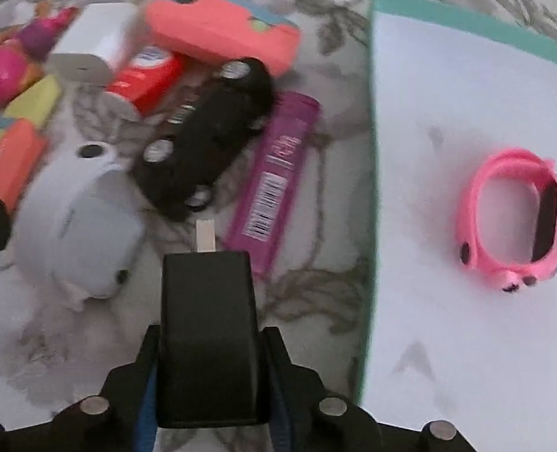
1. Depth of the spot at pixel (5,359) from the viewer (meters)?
about 0.127 meters
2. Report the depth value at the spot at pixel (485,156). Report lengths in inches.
about 6.0 inches
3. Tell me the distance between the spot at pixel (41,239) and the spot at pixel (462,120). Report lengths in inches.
about 7.3 inches
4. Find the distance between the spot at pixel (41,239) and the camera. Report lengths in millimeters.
about 101 millimeters
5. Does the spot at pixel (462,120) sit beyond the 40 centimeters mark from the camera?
no
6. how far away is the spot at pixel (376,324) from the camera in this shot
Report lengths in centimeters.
about 13.3 centimeters
